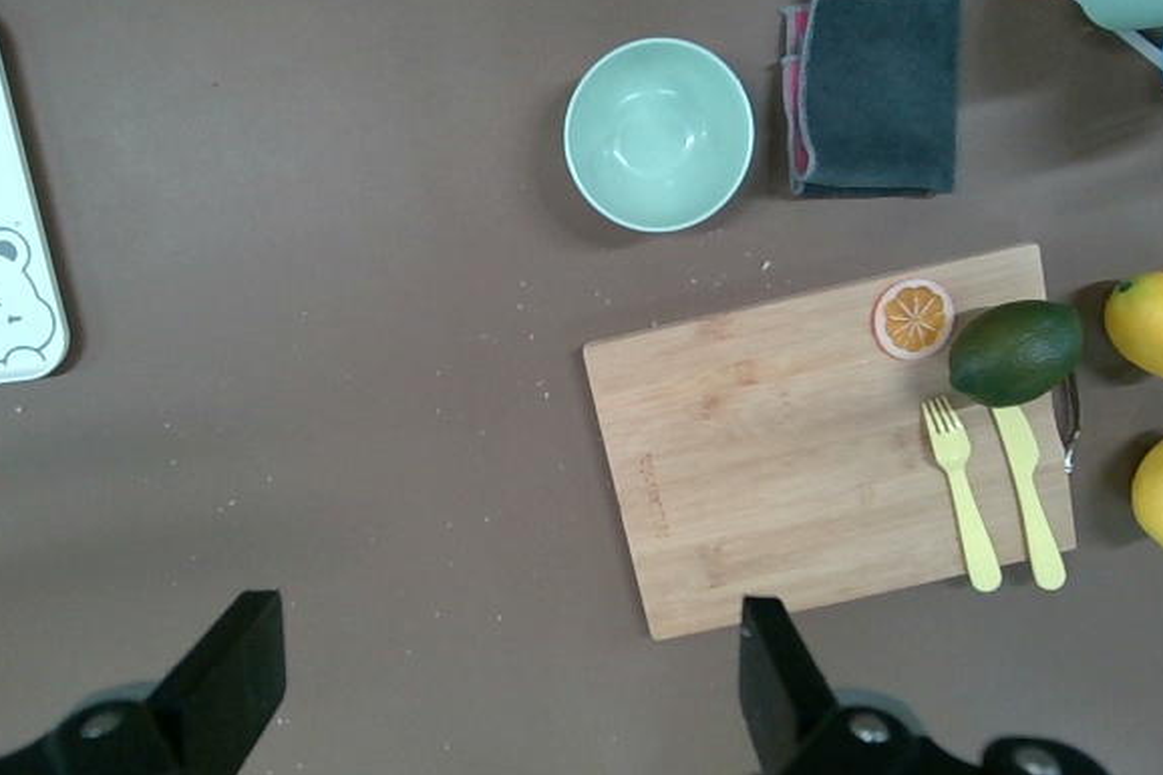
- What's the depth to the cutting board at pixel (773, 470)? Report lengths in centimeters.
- 56.9 centimeters
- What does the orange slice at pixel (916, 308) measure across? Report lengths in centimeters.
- 5.7 centimeters
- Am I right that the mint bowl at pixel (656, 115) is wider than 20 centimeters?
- no
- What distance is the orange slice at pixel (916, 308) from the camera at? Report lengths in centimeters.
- 54.3 centimeters
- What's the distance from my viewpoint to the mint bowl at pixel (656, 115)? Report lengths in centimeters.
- 52.3 centimeters
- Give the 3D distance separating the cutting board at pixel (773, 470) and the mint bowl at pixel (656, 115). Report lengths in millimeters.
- 266 millimeters
